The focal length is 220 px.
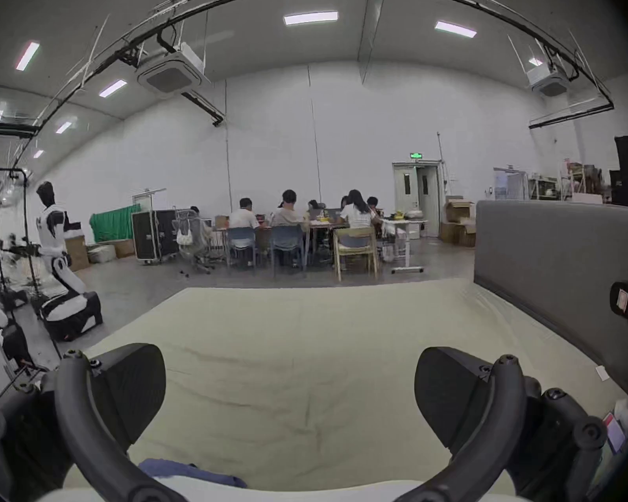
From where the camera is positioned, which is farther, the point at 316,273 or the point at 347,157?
the point at 347,157

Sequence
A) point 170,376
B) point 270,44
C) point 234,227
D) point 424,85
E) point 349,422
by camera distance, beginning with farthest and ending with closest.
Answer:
point 424,85, point 270,44, point 234,227, point 170,376, point 349,422

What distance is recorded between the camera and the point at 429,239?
19.734 feet

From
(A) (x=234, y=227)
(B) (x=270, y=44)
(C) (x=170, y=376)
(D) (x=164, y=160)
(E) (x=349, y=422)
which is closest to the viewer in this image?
(E) (x=349, y=422)

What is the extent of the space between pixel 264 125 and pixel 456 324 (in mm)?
6385

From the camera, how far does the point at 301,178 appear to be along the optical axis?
5791mm

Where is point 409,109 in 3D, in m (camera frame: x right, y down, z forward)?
(2.824, -3.982, 5.226)

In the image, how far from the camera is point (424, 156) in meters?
5.497

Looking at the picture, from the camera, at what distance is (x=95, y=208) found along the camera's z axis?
6307 millimetres

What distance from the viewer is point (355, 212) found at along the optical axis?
9.663ft

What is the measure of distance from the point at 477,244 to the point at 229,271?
12.077ft

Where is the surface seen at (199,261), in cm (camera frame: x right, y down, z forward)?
(-215.2, 21.1, 384.7)

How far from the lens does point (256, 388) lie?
56.7cm

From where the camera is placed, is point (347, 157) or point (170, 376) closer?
point (170, 376)

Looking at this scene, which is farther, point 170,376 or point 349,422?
point 170,376

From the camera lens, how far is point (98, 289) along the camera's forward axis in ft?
8.439

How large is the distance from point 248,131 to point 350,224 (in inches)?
182.23

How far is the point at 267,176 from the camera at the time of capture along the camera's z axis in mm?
5819

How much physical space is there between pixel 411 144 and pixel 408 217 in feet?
11.994

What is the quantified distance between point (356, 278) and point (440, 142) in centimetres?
519.9

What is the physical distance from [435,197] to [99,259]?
403.80 inches

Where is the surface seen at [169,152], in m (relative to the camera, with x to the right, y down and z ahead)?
(-4.622, -3.180, 5.752)

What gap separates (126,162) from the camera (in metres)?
5.838
